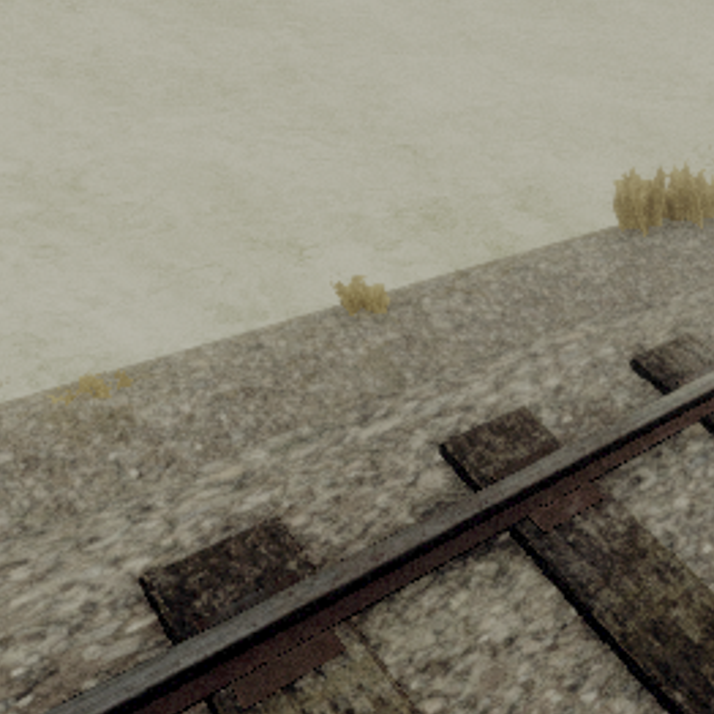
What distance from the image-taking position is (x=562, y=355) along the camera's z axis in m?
5.00

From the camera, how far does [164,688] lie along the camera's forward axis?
10.4ft

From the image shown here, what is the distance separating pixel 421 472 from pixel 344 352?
3.52 ft

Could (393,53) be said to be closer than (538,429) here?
No

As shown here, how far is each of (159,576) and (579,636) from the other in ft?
5.43

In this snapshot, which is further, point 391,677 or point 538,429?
point 538,429

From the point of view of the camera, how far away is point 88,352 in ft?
21.6

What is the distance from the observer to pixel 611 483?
426 centimetres

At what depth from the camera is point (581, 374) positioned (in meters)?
4.88

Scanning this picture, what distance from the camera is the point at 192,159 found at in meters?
8.80

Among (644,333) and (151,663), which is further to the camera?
(644,333)

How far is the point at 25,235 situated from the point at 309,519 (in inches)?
182

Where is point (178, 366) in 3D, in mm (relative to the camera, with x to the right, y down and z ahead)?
(-886, 17, 4933)

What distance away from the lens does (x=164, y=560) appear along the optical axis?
12.4 feet

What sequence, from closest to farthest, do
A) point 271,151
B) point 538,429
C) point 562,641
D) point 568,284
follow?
point 562,641 → point 538,429 → point 568,284 → point 271,151

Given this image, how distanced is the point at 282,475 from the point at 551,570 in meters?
1.27

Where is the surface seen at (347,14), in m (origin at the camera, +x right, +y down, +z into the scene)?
(-0.11, -5.08, 12.65)

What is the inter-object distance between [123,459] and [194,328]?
2656mm

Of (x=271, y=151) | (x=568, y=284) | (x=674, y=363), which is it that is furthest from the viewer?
(x=271, y=151)

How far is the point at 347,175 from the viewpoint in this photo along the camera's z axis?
8.94 m

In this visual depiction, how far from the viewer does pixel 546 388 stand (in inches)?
187

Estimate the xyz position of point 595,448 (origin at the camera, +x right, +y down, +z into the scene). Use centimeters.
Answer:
(115, 43, 409)

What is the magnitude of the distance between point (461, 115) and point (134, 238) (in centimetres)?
458
